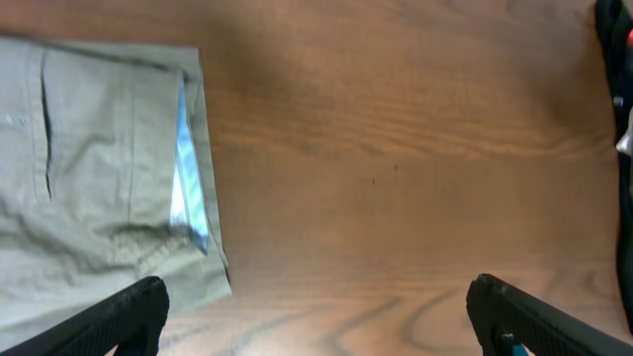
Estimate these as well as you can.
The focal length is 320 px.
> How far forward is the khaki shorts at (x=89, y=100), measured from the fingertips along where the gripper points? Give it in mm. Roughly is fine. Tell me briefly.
213 mm in the pointing direction.
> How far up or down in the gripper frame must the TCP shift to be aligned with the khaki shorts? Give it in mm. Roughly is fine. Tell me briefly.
About 10 mm up.
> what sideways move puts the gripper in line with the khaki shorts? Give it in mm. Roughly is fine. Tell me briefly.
About 203 mm to the left, I think.
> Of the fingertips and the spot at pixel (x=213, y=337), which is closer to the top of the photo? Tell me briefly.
The fingertips are nearer the top of the photo than the spot at pixel (x=213, y=337).
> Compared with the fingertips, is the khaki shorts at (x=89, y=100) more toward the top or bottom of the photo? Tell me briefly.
The khaki shorts at (x=89, y=100) is closer to the top edge than the fingertips.
